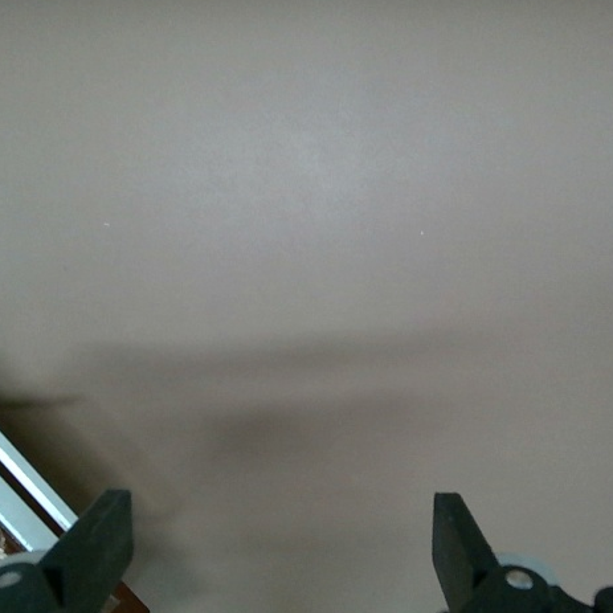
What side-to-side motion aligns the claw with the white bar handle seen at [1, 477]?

Left: 25.4 cm

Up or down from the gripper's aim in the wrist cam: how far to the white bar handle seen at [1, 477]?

Down: 13.3 cm

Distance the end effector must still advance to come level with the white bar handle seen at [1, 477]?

25.3 cm

